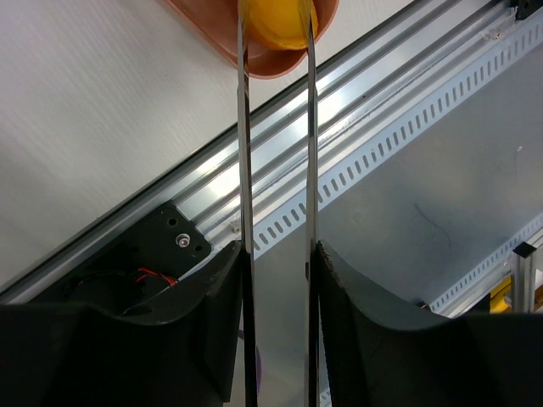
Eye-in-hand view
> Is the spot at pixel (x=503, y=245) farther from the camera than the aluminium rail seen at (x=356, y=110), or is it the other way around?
The spot at pixel (x=503, y=245)
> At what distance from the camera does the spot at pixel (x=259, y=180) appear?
32.4 centimetres
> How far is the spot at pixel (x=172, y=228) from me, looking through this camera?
30.3 centimetres
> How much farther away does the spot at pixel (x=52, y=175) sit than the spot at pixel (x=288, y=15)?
4.1 centimetres
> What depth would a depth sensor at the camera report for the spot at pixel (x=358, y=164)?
36.7 centimetres
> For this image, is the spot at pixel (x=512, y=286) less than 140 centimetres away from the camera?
Yes
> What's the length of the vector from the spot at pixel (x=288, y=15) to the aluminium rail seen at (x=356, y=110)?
15.2 centimetres
